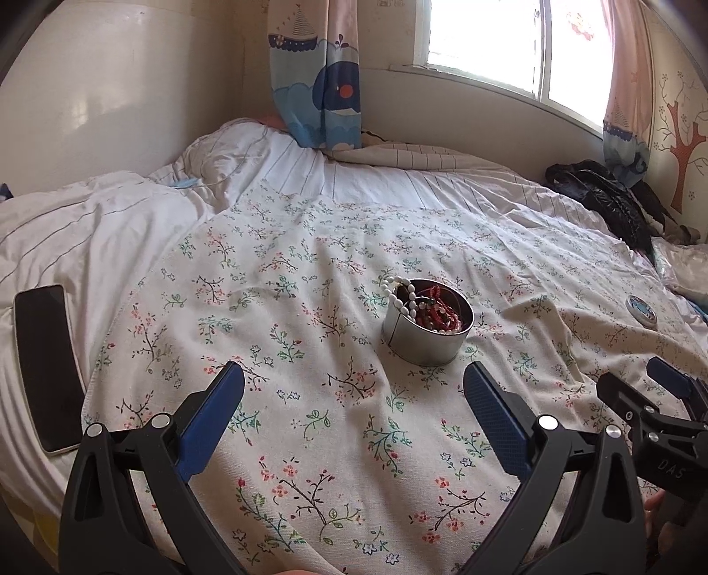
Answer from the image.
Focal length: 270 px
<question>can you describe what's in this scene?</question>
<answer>a gripper is held over a bed covered with a floral cloth and white striped bedding. a round container of beads and red jewelry sits in the middle, with a dark-screened phone off to the left. behind the bed there's a bright window with printed curtains, and something black and crumpled lies near the right side.</answer>
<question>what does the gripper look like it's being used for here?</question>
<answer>probably picking up something on the bed</answer>
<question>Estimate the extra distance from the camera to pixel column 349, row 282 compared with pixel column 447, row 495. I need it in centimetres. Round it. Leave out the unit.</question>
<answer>23</answer>
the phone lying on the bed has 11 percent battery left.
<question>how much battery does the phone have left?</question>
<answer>the phone has 11 percent battery left.</answer>
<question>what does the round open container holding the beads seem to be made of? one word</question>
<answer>metal</answer>
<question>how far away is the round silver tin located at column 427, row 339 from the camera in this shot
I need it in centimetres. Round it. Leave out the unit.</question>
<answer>26</answer>
